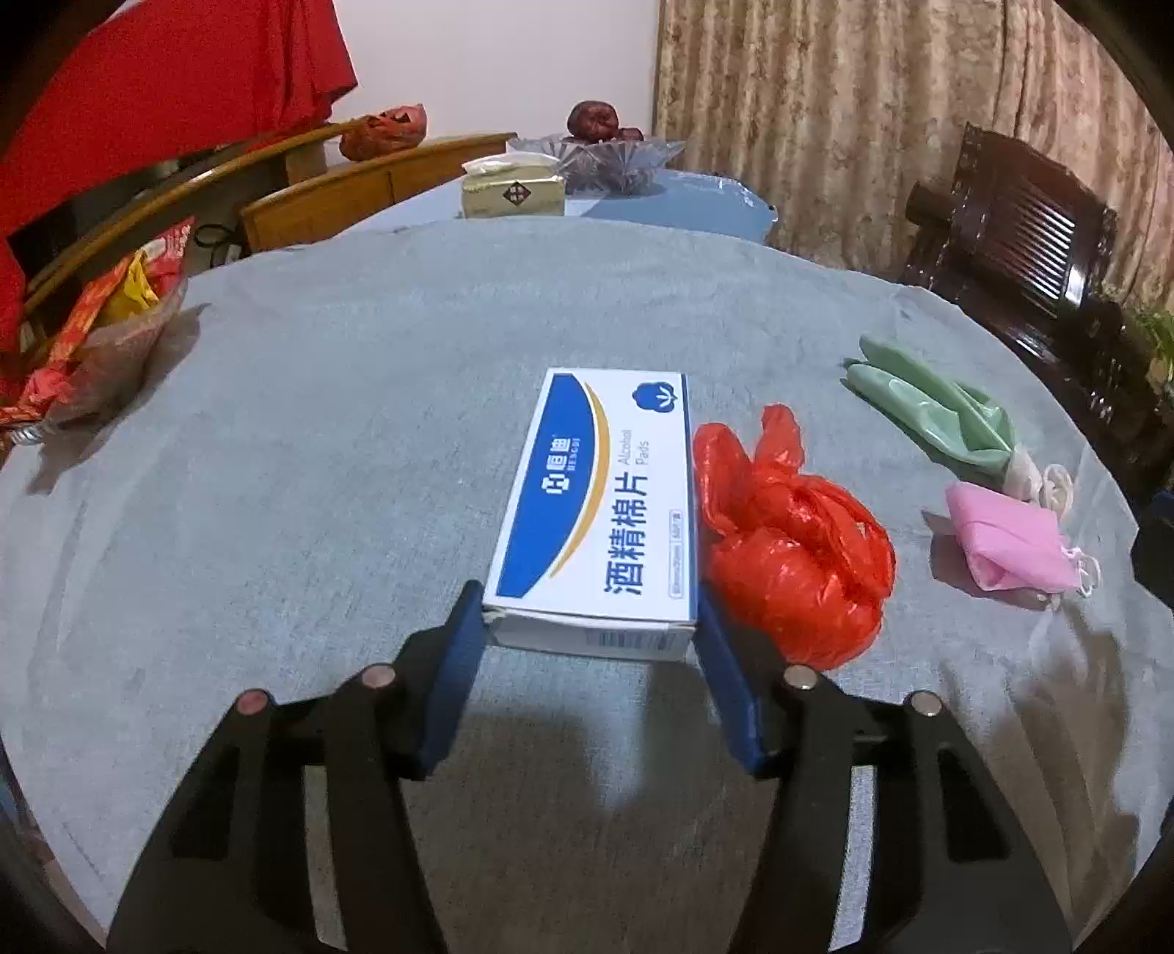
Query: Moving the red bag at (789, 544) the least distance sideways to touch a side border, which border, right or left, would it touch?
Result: right
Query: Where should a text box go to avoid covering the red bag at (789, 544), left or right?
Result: left
